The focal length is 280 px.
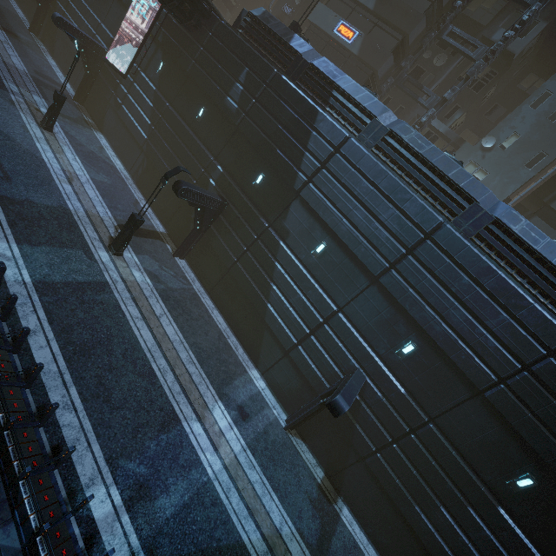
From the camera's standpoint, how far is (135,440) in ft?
29.7

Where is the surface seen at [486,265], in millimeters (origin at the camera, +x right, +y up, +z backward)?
(8185, 493, -10891)

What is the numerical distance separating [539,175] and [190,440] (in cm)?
3934

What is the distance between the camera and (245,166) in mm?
16391

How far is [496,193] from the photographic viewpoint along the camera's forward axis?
20891 millimetres

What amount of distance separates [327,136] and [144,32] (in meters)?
17.9

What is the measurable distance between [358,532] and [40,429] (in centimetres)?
1381

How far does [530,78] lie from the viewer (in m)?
23.6

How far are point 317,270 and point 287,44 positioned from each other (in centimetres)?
1271

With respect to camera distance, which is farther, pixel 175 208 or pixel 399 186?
pixel 175 208

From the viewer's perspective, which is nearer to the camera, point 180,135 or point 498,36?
point 180,135

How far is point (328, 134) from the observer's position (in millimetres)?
13859

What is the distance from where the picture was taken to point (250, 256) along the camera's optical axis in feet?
52.3

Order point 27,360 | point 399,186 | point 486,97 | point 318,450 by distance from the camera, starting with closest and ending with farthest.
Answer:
1. point 27,360
2. point 399,186
3. point 318,450
4. point 486,97

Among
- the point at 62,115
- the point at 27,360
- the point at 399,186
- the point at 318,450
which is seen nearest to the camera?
the point at 27,360

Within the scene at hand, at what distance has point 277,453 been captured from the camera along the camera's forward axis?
12.7 meters

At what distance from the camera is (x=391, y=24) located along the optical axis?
21.7 metres

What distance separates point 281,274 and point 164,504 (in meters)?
10.3

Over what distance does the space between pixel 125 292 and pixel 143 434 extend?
645 centimetres

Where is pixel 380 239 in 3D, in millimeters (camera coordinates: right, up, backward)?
(4704, 1767, -12703)

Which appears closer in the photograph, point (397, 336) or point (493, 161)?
point (397, 336)

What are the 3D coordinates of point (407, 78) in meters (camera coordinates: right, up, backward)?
(10.29, 15.80, -22.03)

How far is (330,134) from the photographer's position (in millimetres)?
13812
